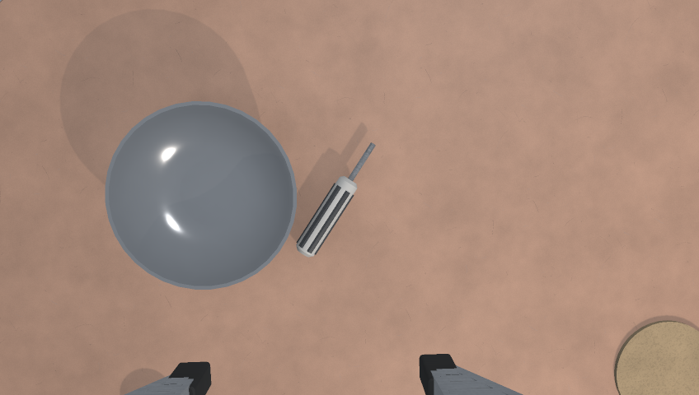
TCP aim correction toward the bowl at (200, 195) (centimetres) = left: 12.0, then up: 2.6
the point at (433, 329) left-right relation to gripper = right
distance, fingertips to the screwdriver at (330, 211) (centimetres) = 28.6
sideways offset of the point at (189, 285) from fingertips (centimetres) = left: 11.8
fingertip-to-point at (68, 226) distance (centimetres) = 38.3
